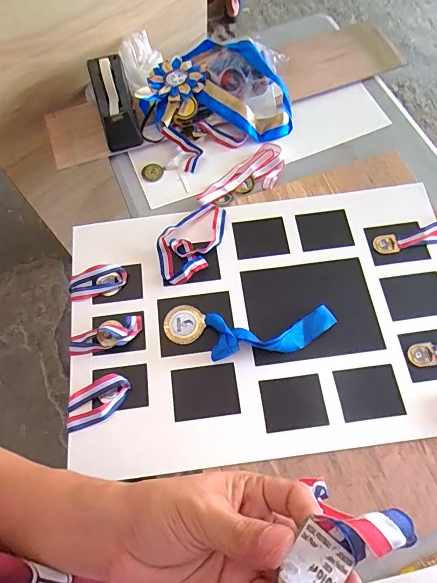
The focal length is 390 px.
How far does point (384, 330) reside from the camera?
2.347 feet

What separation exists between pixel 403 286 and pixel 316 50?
2.205ft

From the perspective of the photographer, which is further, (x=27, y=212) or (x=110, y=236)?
(x=27, y=212)

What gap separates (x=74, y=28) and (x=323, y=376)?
36.60 inches

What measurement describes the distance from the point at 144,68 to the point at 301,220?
21.57 inches

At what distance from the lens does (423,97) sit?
1910 mm

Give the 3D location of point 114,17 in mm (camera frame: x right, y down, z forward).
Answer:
(-247, -651, 922)

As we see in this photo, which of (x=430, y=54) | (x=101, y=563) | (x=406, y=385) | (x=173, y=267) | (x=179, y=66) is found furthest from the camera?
(x=430, y=54)

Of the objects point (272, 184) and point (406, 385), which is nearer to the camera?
point (406, 385)

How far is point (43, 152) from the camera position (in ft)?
3.520

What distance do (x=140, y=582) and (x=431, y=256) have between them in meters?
0.764

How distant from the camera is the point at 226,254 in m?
0.781

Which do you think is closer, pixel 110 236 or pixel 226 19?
pixel 110 236

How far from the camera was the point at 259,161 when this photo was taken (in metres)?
0.884

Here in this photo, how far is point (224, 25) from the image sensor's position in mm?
2306

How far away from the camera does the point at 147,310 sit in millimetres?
739

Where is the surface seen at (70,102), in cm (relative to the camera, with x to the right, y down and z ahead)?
(-38.4, -49.0, 100.9)

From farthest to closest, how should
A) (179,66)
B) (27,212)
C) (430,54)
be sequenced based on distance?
(430,54), (27,212), (179,66)

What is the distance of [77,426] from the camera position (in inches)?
25.65

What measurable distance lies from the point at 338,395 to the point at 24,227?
146.5cm

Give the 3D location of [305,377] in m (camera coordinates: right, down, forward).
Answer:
(0.153, 0.151, 0.685)

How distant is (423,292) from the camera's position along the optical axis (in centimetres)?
74.6

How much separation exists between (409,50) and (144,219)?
209.7 centimetres
